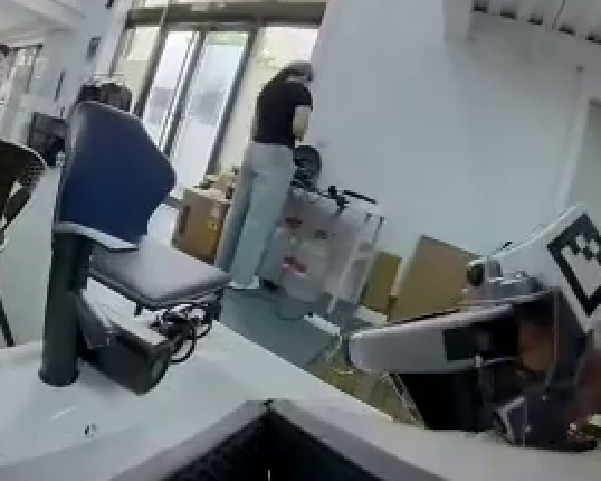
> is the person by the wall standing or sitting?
they're standing up.
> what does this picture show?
a tilted view of a bright workspace with someone in a black top and light trousers at a white cart, cardboard boxes nearby, and a dark blue padded object and other equipment on a white surface up front.
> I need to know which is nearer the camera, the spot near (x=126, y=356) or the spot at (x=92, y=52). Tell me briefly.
the spot near (x=126, y=356)
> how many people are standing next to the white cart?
just one
